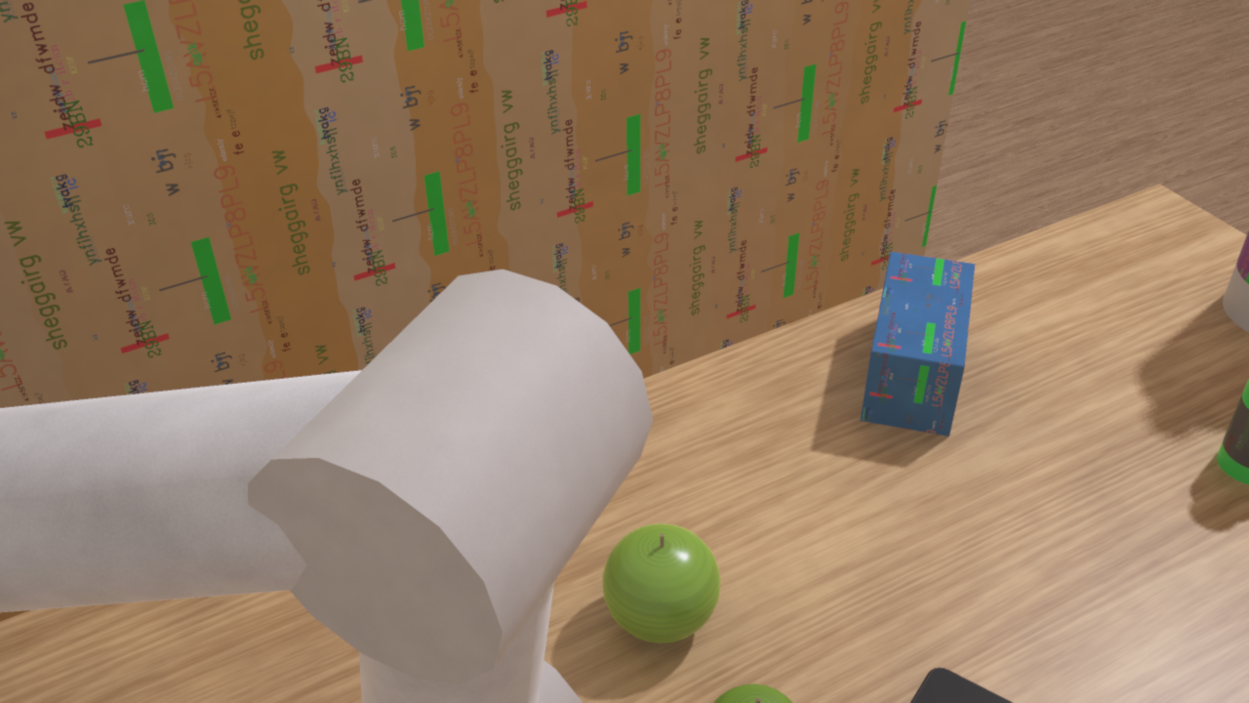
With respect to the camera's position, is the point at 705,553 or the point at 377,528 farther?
the point at 705,553

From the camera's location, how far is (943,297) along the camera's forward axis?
3.156 ft

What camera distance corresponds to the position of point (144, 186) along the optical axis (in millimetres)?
1024

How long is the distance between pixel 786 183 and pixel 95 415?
105.5cm

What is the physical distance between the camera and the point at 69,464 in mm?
429

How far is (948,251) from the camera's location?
2.77 metres

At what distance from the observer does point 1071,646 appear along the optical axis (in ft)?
2.60

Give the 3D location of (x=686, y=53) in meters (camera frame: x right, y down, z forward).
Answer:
(0.062, -0.298, 1.227)

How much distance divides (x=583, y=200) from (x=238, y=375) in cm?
38.4

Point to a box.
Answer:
[919, 344]

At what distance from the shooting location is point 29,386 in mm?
1074

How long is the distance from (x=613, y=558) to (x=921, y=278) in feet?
1.21

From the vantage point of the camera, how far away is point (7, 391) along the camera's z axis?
106.6cm

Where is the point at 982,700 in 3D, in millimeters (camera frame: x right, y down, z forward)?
(219, 214, 753)

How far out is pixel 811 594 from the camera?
2.715 ft

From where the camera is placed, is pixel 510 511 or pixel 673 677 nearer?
pixel 510 511

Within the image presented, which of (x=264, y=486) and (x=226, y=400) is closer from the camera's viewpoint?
(x=264, y=486)

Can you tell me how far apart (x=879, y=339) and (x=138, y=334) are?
2.136 ft
